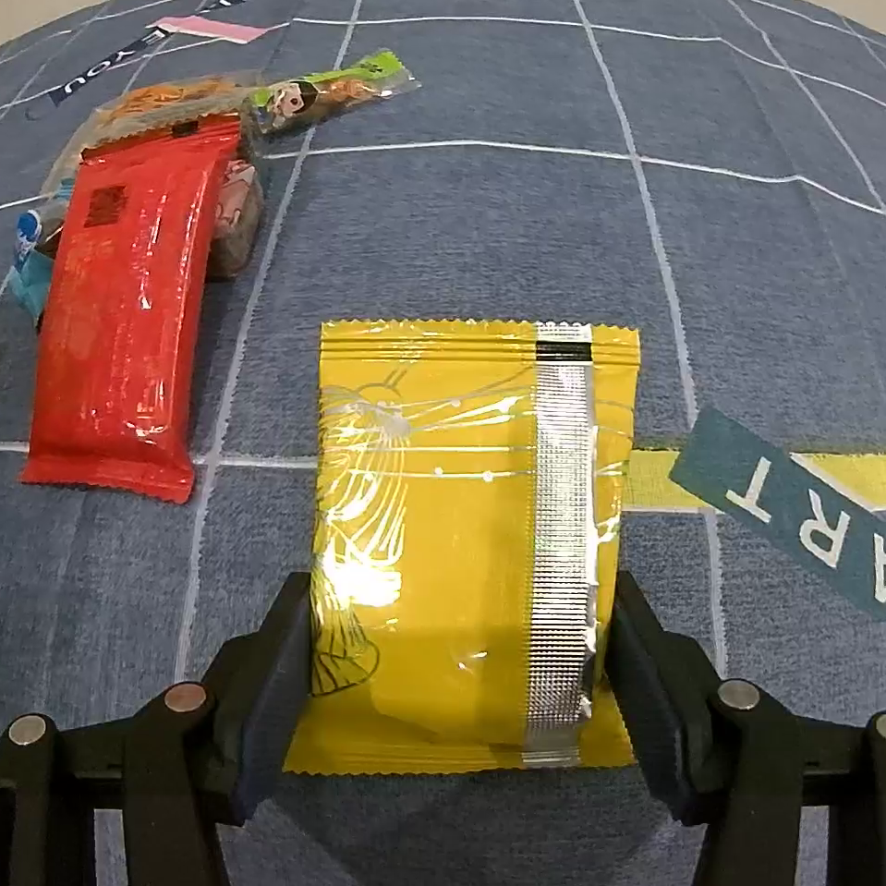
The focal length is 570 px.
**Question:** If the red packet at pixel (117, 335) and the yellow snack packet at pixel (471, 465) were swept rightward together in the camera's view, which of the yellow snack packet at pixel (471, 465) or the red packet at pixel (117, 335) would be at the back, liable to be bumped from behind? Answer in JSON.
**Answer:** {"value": "the red packet"}

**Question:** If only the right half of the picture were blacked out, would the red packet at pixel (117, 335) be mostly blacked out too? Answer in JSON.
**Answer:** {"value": "no"}

